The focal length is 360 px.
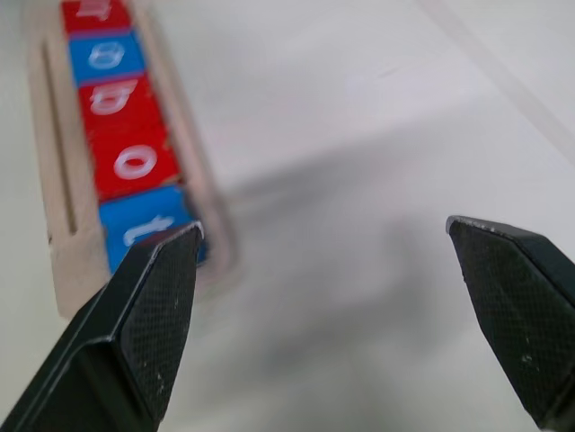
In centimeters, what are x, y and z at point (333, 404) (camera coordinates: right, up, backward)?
(1.7, -6.3, -11.8)

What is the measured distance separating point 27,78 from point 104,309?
0.160 meters

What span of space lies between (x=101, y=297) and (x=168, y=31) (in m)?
0.182

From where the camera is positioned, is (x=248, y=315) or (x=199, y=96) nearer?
(x=248, y=315)

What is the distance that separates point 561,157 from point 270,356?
0.596 ft

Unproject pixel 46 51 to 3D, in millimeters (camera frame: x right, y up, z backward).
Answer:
(-118, 82, -174)

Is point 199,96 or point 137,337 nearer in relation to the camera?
point 137,337

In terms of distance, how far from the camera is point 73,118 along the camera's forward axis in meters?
0.158

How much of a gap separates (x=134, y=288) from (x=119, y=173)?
9.5 cm

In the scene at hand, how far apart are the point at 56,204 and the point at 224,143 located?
0.075m

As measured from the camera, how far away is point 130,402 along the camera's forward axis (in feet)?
0.207

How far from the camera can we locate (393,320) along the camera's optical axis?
0.134 m

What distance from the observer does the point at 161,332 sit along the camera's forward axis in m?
0.071

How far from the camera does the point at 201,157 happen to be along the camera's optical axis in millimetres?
162

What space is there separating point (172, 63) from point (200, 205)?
0.089 meters

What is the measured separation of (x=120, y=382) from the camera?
60mm

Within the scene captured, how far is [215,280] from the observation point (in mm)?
133

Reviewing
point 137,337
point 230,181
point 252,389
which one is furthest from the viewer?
point 230,181

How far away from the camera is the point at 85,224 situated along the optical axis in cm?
13.5

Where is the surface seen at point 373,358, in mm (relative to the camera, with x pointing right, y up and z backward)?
(33, -52, -128)

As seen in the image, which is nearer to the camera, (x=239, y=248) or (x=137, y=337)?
(x=137, y=337)

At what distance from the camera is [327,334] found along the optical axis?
0.431ft

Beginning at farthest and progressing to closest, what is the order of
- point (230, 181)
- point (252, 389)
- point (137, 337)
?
1. point (230, 181)
2. point (252, 389)
3. point (137, 337)
